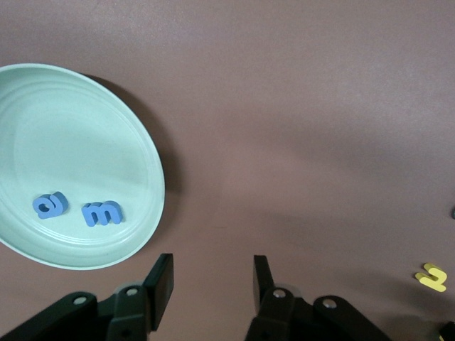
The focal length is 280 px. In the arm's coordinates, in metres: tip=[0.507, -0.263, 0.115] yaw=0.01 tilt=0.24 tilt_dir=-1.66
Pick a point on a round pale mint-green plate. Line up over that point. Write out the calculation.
Round pale mint-green plate: at (73, 141)
Going straight down, the gripper lands at: (222, 196)
Gap right in the picture: about -0.139 m
Gap up in the picture: about 0.059 m
Picture right, in the arm's axes = (cos(yaw), sin(yaw)) = (cos(0.01), sin(0.01)) = (1.000, 0.010)
Picture up, in the arm's axes = (-sin(yaw), cos(yaw)) = (-0.010, 1.000)
Move = gap right * picture right + gap up * picture up = -0.139 * (1.000, 0.010) + 0.059 * (-0.010, 1.000) = (-0.140, 0.058) m
Goal = tip + move = (0.507, -0.263) + (-0.140, 0.058) = (0.367, -0.205) m
Length of the move = sqrt((-0.140)^2 + 0.058^2) = 0.152 m
Lined up already (within 0.02 m)? 0.152 >= 0.02, so no
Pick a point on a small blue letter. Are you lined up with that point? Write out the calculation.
Small blue letter: at (108, 211)
Going straight down, the gripper lands at: (222, 196)
Gap right in the picture: about -0.114 m
Gap up in the picture: about -0.011 m
Picture right, in the arm's axes = (cos(yaw), sin(yaw)) = (cos(0.01), sin(0.01)) = (1.000, 0.010)
Picture up, in the arm's axes = (-sin(yaw), cos(yaw)) = (-0.010, 1.000)
Move = gap right * picture right + gap up * picture up = -0.114 * (1.000, 0.010) + (-0.011) * (-0.010, 1.000) = (-0.114, -0.012) m
Goal = tip + move = (0.507, -0.263) + (-0.114, -0.012) = (0.393, -0.275) m
Length of the move = sqrt((-0.114)^2 + (-0.012)^2) = 0.115 m
Lined up (within 0.02 m)? 0.115 >= 0.02, so no
